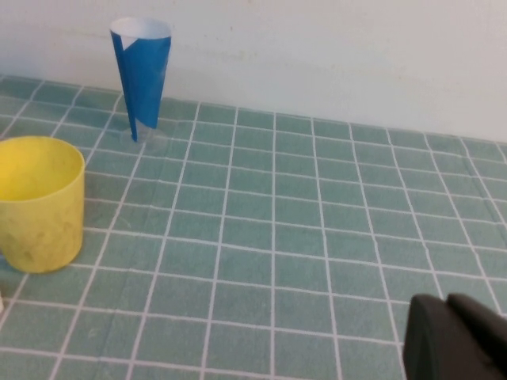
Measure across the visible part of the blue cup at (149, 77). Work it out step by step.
Actual span ≈ 10.6 cm
Edge pixels: (137, 17), (157, 117)
Span in the image = √((157 - 137)² + (117 - 17)²) = 102 px
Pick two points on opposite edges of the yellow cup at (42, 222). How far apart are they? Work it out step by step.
Actual span ≈ 10.7 cm
Edge pixels: (42, 137), (42, 271)
Span in the image = 271 - 137 = 134 px
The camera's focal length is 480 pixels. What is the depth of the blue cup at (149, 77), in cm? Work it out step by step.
Distance from the camera = focal length · actual span / span in the image = 480 · 10.6 / 102 = 49.9 cm
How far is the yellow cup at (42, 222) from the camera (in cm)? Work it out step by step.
Distance from the camera = focal length · actual span / span in the image = 480 · 10.7 / 134 = 38.3 cm
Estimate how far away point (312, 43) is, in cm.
59.5
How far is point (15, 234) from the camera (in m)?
0.347
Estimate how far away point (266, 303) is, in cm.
39.9
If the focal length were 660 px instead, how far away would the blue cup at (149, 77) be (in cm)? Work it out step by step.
Distance from the camera = focal length · actual span / span in the image = 660 · 10.6 / 102 = 68.6 cm
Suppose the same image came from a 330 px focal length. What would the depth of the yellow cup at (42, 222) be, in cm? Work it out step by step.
Distance from the camera = focal length · actual span / span in the image = 330 · 10.7 / 134 = 26.4 cm
